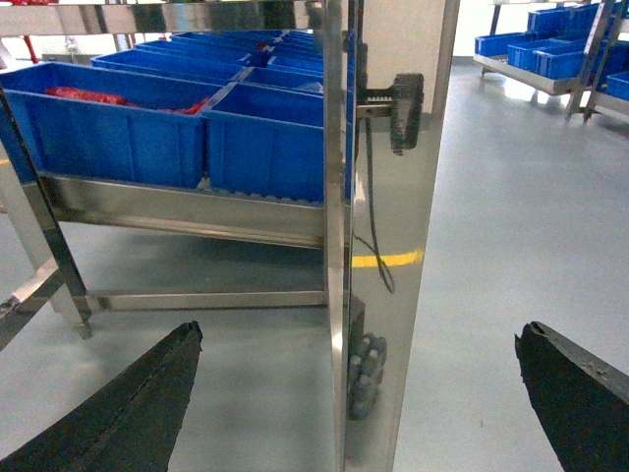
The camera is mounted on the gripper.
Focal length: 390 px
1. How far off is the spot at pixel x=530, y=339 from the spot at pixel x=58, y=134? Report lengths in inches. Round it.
37 inches
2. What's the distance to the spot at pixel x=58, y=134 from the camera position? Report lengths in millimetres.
798 millimetres
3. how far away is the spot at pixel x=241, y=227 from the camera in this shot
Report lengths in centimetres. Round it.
88 centimetres
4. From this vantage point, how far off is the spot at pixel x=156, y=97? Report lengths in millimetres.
1067 millimetres
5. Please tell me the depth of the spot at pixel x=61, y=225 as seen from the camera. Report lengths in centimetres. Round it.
135 centimetres
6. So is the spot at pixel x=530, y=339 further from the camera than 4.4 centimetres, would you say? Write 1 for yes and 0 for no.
1
